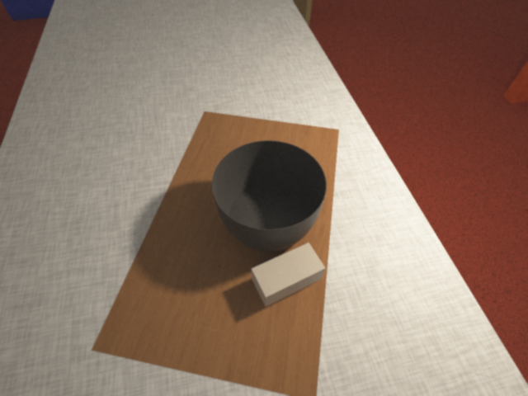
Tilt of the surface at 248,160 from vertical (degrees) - 5°
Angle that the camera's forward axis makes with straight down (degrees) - 36°
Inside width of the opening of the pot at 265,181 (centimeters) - 19.7 centimeters
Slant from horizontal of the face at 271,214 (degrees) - 0°
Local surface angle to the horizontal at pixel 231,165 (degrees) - 87°
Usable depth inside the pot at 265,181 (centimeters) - 11.4 centimeters
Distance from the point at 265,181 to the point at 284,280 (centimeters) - 24.2 centimeters
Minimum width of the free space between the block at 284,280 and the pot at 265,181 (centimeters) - 1.1 centimeters
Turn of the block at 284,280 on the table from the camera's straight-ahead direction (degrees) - 63°
